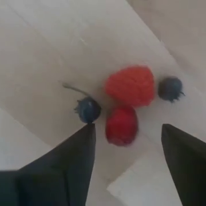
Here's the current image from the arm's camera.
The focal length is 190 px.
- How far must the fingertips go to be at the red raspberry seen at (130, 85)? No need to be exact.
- 3 cm
